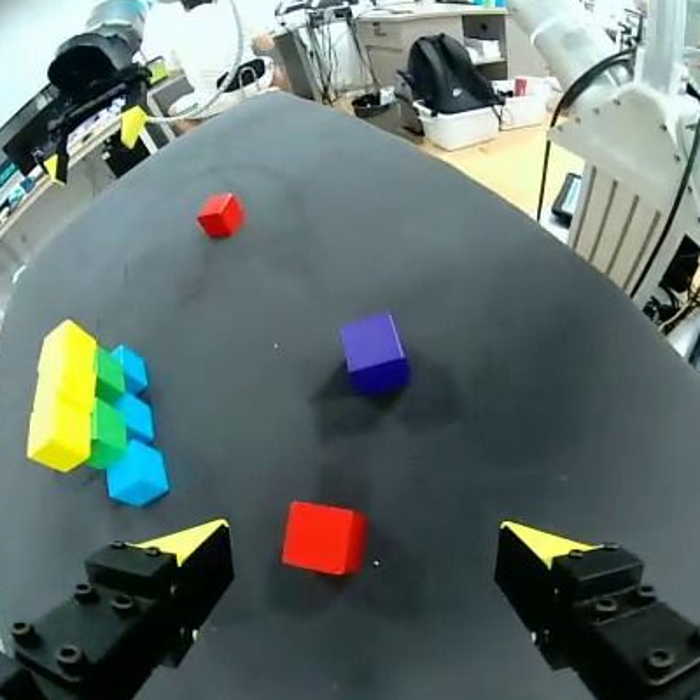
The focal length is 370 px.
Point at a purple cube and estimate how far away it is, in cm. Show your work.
Pixel: (373, 350)
Opposite edges: (362, 321), (386, 392)
Span in pixels = sqrt((386 - 362)**2 + (392 - 321)**2) = 75 px
True span ~ 4.2 cm
Depth = focal length * true span / span in pixels = 370 * 4.2 / 75 = 20.7 cm
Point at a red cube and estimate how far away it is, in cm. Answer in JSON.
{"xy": [322, 534], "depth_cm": 15.6}
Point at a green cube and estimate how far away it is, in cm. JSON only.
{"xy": [109, 424], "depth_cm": 19.0}
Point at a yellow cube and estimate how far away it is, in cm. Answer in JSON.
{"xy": [58, 441], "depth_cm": 14.6}
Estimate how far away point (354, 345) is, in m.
0.20
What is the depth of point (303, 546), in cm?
15.5
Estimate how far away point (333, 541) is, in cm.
15.4
